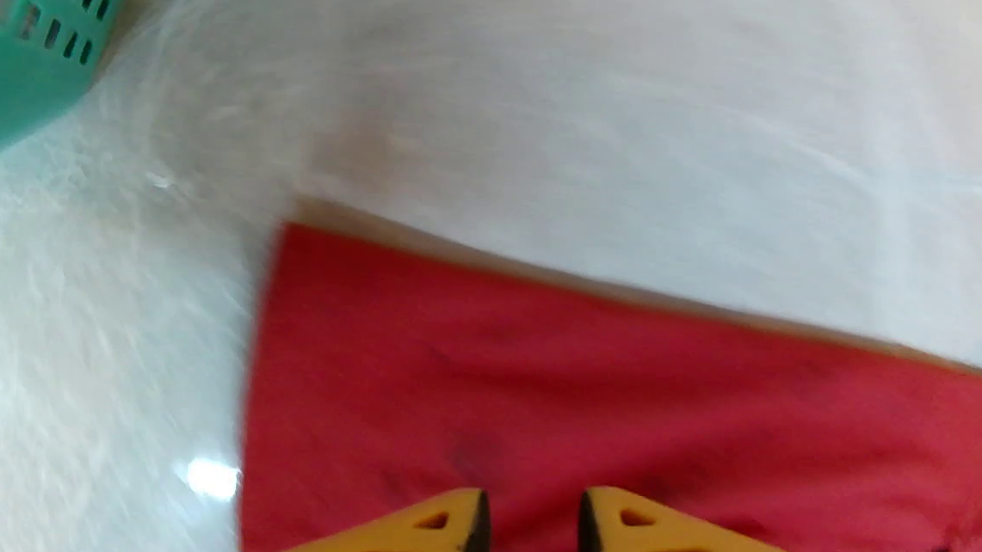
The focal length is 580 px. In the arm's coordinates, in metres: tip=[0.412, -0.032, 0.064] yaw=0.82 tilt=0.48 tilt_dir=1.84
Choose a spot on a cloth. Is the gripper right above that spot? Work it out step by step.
Cloth: at (404, 378)
Spot straight below the gripper: (430, 374)
Offset right in the picture ≈ -0.007 m
Offset up in the picture ≈ -0.001 m
Picture right, in the arm's axes = (cos(yaw), sin(yaw)) = (cos(0.82), sin(0.82)) = (0.682, 0.731)
Picture up, in the arm's axes = (-sin(yaw), cos(yaw)) = (-0.731, 0.682)
Move = offset right * picture right + offset up * picture up = -0.007 * (0.682, 0.731) + (-0.001) * (-0.731, 0.682) = (-0.004, -0.006) m
Target = tip + move = (0.412, -0.032) + (-0.004, -0.006) = (0.408, -0.038) m
Length of the move = sqrt((-0.004)^2 + (-0.006)^2) = 0.007 m
Lined up (within 0.02 m)? 0.007 < 0.02, so yes
